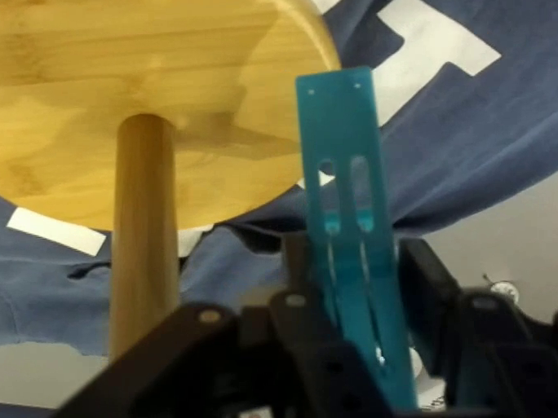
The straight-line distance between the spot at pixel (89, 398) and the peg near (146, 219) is 0.116 meters.
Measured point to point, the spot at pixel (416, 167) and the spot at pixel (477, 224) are 0.087 meters apart.
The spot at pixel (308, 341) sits 0.109 meters from the camera.
